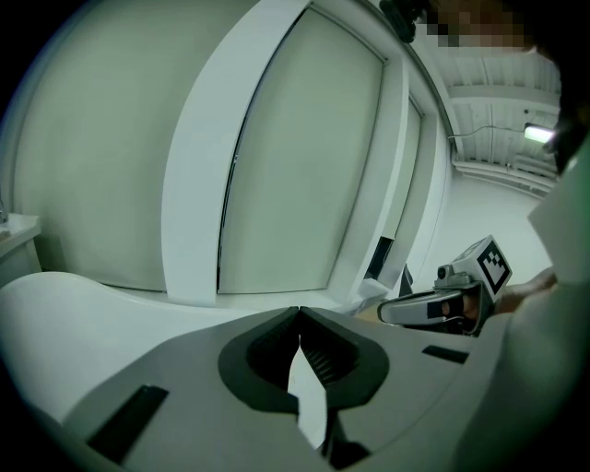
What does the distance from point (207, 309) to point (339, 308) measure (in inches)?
34.81

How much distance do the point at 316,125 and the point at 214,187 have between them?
65.2 cm

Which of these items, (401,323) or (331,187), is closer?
(401,323)

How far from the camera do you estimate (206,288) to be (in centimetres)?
51.4

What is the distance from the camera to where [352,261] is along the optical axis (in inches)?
37.42

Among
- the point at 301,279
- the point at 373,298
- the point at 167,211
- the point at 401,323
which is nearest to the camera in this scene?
the point at 401,323

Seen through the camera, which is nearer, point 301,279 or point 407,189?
point 301,279

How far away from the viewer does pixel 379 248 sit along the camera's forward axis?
1.594 m

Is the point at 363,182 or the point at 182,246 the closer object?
the point at 182,246

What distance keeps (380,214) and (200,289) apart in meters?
1.061

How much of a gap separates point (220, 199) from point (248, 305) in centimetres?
61.5

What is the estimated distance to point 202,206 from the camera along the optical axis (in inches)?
16.57

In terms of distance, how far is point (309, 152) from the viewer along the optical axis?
2.304ft

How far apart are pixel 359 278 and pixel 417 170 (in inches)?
58.25

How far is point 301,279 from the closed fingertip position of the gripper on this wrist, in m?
0.916

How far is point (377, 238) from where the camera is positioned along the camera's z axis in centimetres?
86.8

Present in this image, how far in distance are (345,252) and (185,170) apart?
1031 mm

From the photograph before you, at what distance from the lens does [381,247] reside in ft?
5.169

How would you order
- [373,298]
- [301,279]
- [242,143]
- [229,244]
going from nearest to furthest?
[242,143]
[229,244]
[301,279]
[373,298]

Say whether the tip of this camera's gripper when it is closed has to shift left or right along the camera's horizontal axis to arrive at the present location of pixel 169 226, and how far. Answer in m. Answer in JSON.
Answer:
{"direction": "left", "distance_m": 0.452}

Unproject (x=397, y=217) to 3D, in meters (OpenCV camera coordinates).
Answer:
(1.139, -0.221, 1.356)

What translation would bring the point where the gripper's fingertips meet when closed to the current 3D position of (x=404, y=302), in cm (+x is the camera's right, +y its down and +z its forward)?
(11.6, 2.3, 1.8)

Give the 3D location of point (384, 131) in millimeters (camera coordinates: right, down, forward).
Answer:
(632, -755, 754)

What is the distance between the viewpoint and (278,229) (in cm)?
77.9

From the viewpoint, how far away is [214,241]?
47.8cm

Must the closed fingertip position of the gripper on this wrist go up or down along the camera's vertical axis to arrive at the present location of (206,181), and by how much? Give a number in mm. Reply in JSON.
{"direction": "up", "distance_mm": 240}

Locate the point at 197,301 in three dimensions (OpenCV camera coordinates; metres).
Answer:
(-0.440, 0.292, 0.513)
